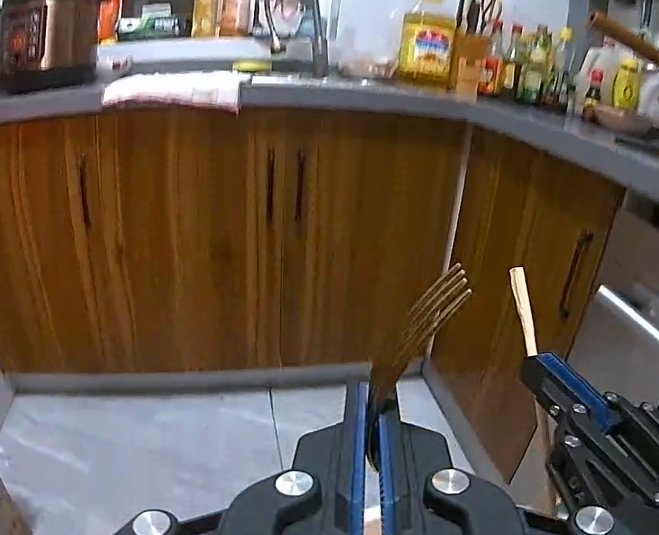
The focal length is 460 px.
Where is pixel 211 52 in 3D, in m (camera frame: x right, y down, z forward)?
(-0.375, -0.664, 1.273)

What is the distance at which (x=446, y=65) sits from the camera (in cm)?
124.1

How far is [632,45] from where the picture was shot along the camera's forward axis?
1.672ft

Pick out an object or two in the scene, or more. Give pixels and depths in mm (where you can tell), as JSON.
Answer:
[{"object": "chopstick", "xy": [523, 309]}, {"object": "gold fork", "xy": [423, 320]}, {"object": "grey counter", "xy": [343, 91], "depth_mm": 859}]

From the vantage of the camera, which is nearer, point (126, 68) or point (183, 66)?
point (126, 68)

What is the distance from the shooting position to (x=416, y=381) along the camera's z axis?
1274 mm

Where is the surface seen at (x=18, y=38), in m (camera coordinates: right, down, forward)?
(-0.688, -0.501, 0.727)

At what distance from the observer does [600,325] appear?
587mm

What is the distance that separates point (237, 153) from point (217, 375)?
1.878 ft

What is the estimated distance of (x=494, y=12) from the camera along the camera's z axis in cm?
115.4

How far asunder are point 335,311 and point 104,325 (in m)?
0.573

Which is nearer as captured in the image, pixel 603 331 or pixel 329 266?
pixel 603 331

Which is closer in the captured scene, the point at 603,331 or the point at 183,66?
the point at 603,331

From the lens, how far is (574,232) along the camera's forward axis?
2.115ft

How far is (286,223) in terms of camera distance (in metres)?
0.983

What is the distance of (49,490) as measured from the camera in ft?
2.679

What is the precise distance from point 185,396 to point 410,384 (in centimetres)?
63.2

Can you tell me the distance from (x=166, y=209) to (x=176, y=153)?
120mm
